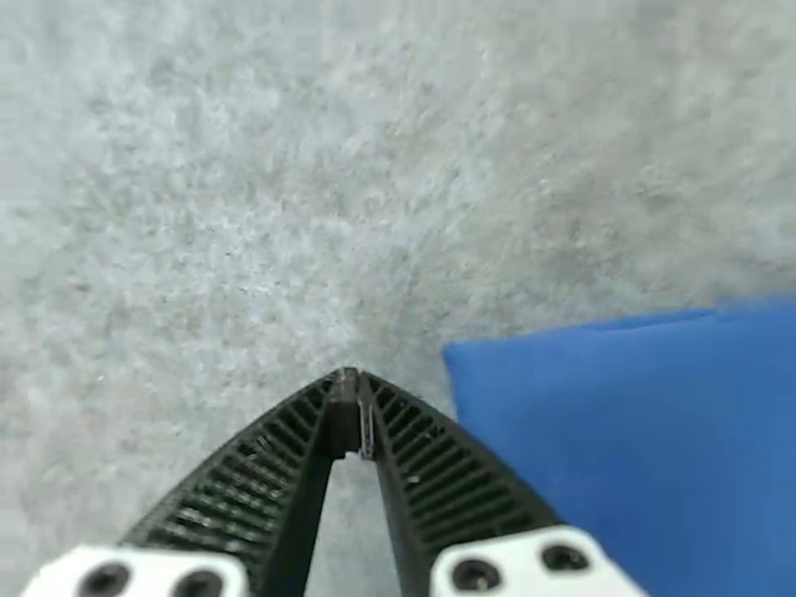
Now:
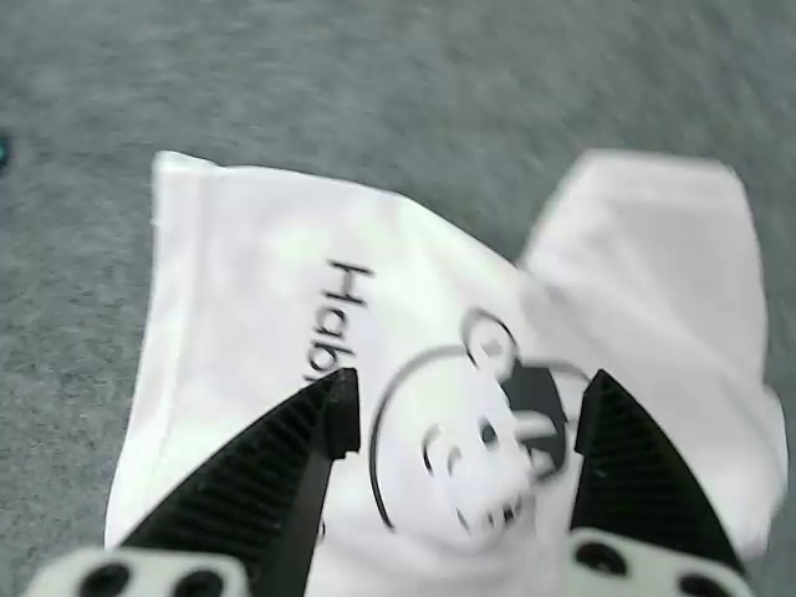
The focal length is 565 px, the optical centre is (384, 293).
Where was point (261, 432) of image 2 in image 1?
on the gripper
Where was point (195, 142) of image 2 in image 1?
out of view
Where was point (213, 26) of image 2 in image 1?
out of view
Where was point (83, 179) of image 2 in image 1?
out of view
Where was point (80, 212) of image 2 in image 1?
out of view
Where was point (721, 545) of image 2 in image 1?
on the gripper
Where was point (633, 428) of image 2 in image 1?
on the gripper
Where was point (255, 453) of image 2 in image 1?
on the gripper
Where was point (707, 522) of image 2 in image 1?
on the gripper
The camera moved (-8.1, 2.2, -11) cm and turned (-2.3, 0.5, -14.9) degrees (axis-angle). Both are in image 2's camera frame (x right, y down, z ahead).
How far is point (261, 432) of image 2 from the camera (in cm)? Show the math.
Match in image 1: it moves with the camera, so can't triangulate
Depth by eye ≈ 10.4 cm
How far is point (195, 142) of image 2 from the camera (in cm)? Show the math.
Match in image 1: out of view, so can't triangulate
Depth by eye ≈ 23.7 cm
